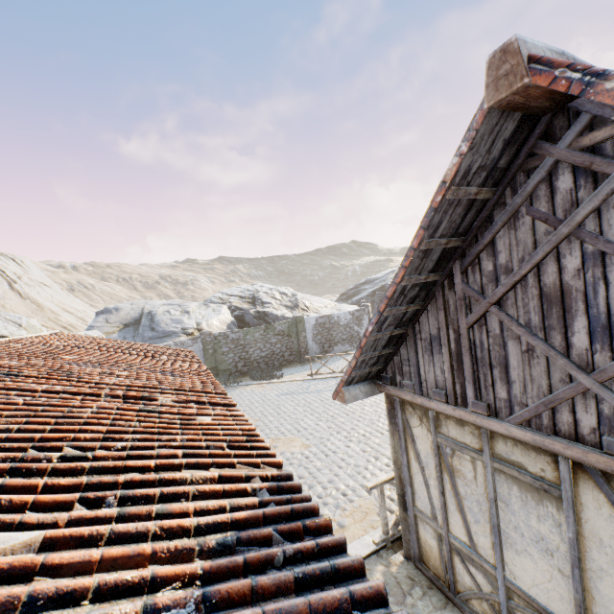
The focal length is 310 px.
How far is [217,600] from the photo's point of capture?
4.44ft

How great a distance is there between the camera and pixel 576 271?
2371mm

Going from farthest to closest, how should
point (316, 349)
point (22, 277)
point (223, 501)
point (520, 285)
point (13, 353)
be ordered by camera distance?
point (22, 277) → point (316, 349) → point (13, 353) → point (520, 285) → point (223, 501)

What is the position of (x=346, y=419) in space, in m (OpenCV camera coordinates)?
(1.43, 4.04, 11.01)

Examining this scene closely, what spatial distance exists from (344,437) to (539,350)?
7.98 meters

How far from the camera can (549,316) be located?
2580 mm

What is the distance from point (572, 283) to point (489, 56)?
1760 mm

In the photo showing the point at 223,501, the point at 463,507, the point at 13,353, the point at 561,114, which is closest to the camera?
the point at 223,501

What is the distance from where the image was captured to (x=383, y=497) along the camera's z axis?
544 centimetres

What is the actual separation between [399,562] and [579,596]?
293cm

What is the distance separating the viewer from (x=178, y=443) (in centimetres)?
289

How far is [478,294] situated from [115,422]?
12.9 feet

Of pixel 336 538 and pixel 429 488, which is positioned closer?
pixel 336 538

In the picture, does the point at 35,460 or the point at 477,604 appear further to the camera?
the point at 477,604

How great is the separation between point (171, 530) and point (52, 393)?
10.2ft

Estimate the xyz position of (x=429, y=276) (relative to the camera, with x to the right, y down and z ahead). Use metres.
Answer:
(1.33, -0.33, 3.35)

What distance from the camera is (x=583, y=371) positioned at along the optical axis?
2400 mm

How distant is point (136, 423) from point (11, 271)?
50.3m

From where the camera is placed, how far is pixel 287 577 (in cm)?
153

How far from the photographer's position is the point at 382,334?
3.87m

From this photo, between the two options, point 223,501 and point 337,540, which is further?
point 223,501

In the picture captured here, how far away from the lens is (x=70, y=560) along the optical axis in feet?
4.61

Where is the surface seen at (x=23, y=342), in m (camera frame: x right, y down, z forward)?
(-6.32, 0.78, 6.84)
